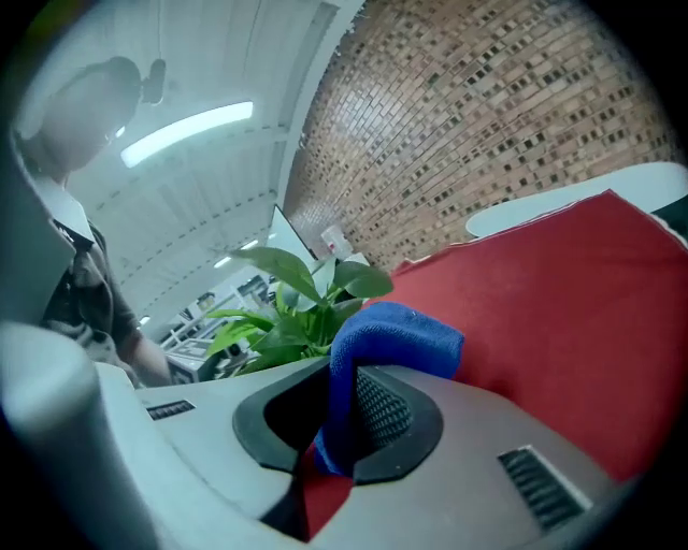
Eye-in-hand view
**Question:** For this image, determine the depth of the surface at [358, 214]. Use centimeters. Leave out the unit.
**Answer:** 197.4

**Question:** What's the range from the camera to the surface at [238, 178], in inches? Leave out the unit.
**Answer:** 95.9

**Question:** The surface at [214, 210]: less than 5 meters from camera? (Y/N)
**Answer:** Y

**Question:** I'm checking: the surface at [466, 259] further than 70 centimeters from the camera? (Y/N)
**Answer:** N

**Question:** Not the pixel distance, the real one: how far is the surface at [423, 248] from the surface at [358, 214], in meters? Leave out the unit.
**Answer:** 0.892

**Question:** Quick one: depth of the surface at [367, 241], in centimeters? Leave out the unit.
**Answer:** 213.8

